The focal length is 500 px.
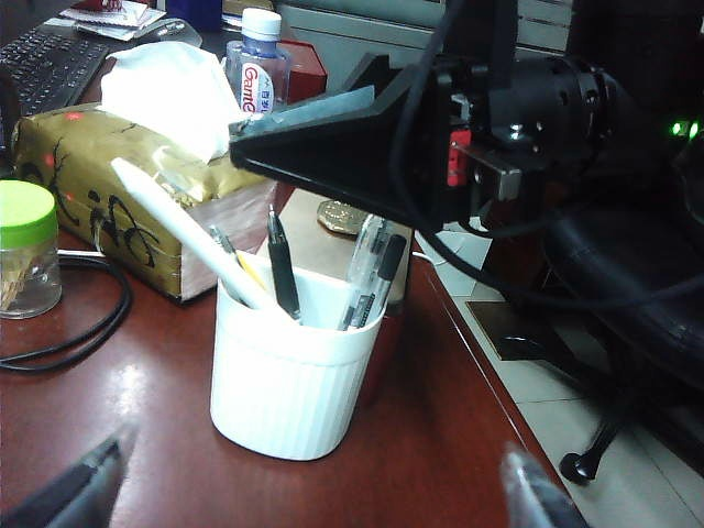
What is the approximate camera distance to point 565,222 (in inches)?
47.39

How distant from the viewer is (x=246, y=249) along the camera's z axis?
1.322 ft

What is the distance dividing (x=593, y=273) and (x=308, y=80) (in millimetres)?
798

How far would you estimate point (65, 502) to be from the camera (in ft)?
0.252

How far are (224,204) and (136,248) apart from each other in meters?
0.074

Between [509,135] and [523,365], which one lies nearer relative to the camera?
[509,135]

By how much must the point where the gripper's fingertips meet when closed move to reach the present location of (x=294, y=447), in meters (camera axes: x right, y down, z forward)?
(-0.029, 0.066, 0.191)

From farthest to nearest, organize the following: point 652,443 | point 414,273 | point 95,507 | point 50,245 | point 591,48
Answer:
point 652,443, point 414,273, point 50,245, point 591,48, point 95,507

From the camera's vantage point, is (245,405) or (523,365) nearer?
(245,405)

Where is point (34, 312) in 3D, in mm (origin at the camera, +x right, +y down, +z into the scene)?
(-223, 32, 343)

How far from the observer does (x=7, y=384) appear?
0.298m

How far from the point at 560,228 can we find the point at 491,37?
3.580ft

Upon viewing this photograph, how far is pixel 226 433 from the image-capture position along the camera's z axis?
292mm

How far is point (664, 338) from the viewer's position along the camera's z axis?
98.1 cm

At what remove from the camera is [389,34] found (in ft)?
4.590

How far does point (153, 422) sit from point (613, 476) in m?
1.291

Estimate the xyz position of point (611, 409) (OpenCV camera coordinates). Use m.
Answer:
(0.658, 0.381, 1.324)

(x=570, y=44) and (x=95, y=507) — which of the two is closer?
(x=95, y=507)

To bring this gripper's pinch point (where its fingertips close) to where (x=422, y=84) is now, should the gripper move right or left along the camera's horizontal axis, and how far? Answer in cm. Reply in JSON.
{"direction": "right", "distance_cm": 3.1}

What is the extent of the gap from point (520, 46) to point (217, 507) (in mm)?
1633

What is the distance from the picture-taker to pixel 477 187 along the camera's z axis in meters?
0.183

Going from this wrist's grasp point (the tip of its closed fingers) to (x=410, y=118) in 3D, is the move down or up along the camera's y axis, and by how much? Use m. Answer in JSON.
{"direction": "up", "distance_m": 0.092}

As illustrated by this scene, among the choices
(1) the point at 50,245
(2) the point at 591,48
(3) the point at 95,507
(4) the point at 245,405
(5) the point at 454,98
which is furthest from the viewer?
(1) the point at 50,245

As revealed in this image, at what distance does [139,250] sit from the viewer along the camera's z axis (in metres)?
0.369

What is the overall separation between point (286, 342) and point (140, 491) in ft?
0.375

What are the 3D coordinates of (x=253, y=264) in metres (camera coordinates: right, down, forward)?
(-0.058, 0.000, 0.270)

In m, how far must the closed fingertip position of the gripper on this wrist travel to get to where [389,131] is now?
0.136
